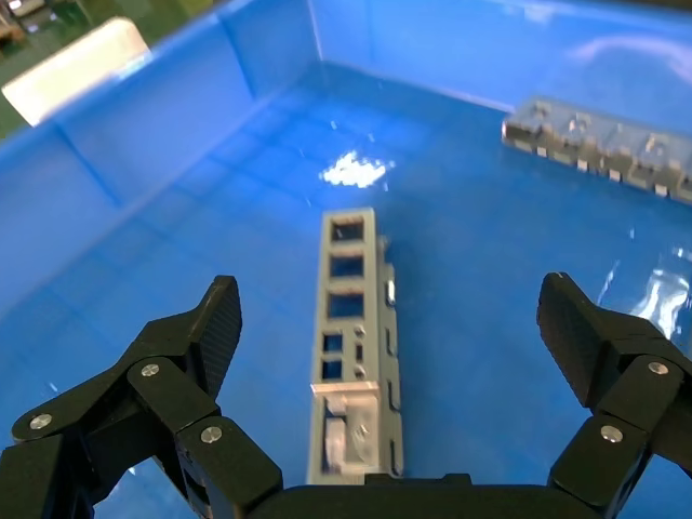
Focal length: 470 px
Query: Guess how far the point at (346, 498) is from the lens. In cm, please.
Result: 7.1 cm.
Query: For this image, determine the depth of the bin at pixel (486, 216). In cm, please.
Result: 24.2 cm.
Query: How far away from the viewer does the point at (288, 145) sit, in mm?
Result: 297 mm.
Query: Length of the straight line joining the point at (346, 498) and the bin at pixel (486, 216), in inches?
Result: 7.7 in.
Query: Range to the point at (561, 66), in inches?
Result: 10.0 in.
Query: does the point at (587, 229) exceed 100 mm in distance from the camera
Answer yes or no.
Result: Yes.
